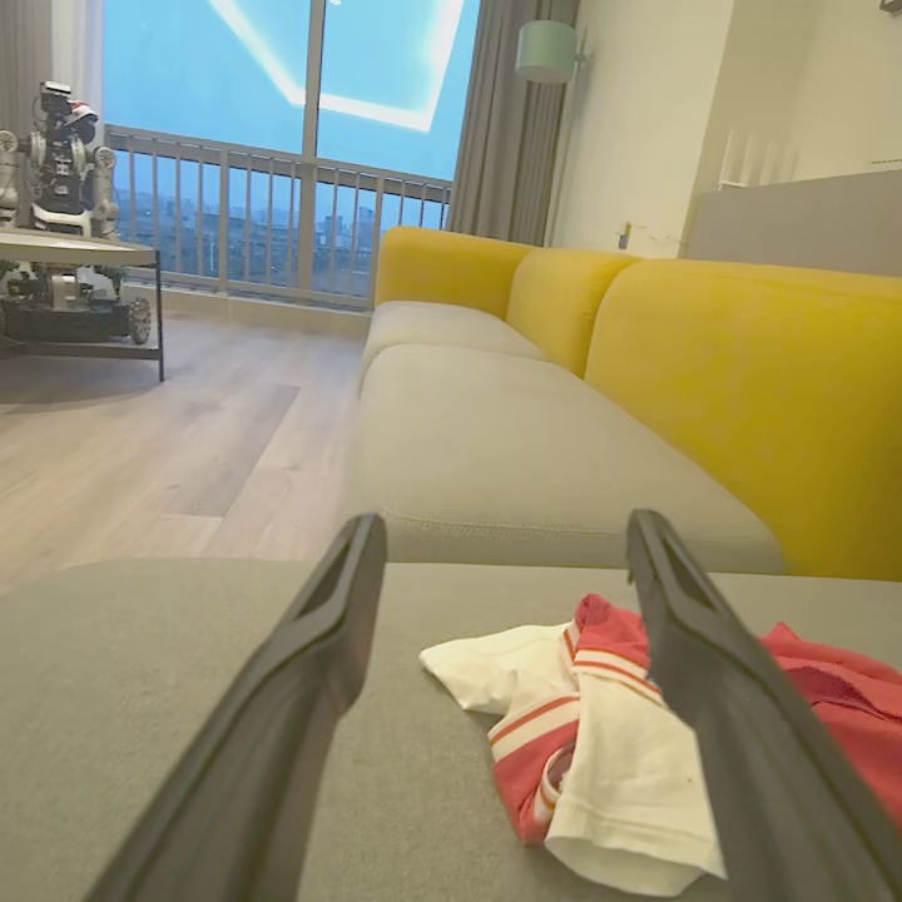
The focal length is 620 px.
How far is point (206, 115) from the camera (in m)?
3.486
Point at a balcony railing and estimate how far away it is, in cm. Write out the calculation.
Position in the image: (253, 236)
Edges: (257, 294), (280, 151)
Span in the image = sqrt((280 - 257)**2 + (294 - 151)**2) = 145 px
Actual span ~ 84.9 cm
Distance = focal length * actual span / span in the image = 620 * 84.9 / 145 = 363.0 cm
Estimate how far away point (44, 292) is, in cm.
248.8
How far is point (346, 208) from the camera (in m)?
3.772
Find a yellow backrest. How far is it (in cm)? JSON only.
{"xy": [877, 399], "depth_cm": 73.9}
